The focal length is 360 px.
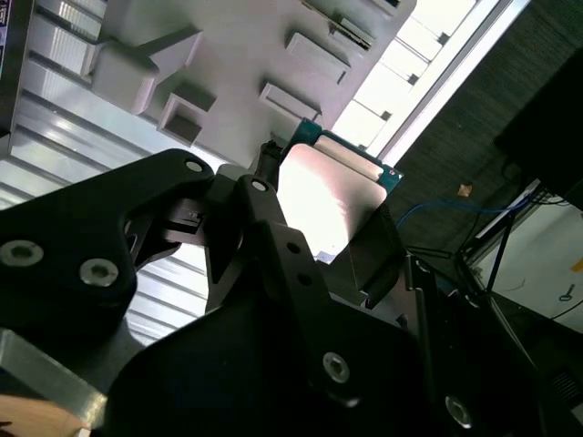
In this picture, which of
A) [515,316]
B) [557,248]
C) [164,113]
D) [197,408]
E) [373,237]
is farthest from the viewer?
[515,316]

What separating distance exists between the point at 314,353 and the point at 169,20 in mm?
316

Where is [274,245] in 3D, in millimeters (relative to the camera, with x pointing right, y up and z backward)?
(-4, -7, -84)

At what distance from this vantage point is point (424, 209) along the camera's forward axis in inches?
53.04

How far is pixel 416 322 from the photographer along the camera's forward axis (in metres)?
0.089

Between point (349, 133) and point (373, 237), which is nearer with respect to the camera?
point (373, 237)

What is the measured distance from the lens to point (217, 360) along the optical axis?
6.2cm

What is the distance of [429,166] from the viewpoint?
1.250m

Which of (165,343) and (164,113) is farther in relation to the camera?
(164,113)

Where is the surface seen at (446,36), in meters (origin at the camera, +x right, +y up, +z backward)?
(0.133, 0.153, -0.305)

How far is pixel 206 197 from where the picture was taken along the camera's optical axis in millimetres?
105

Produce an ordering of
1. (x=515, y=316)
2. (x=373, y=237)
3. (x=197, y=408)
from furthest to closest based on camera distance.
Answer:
1. (x=515, y=316)
2. (x=373, y=237)
3. (x=197, y=408)

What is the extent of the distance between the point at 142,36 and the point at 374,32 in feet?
0.640

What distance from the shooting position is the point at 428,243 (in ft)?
4.690

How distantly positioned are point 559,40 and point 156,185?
1.343 meters

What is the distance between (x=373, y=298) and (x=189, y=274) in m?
0.345

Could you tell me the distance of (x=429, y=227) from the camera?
1.386 metres

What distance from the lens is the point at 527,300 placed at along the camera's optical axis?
142.2cm

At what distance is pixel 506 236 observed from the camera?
1160mm

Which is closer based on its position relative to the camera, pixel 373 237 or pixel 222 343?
pixel 222 343

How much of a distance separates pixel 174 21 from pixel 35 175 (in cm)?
22.3

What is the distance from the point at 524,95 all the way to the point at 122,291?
1353 mm

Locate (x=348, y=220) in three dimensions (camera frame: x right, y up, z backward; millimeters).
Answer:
(25, -2, -153)
